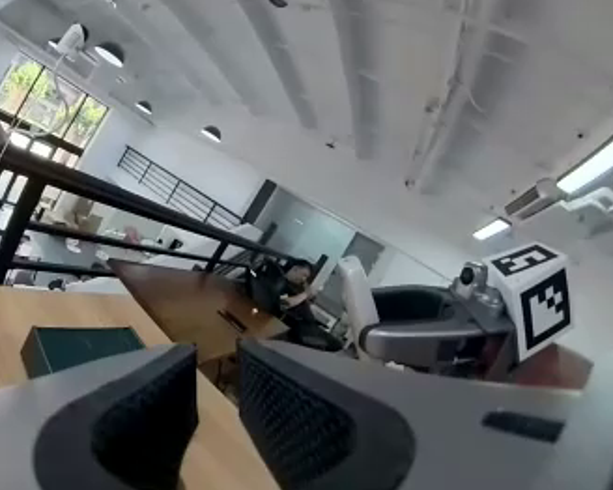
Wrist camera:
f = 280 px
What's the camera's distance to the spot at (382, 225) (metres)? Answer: Roughly 6.078 m
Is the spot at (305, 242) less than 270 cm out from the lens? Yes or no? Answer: No
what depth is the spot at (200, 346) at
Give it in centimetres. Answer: Roughly 91.3 cm
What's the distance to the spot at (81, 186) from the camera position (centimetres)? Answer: Roughly 76.3 cm
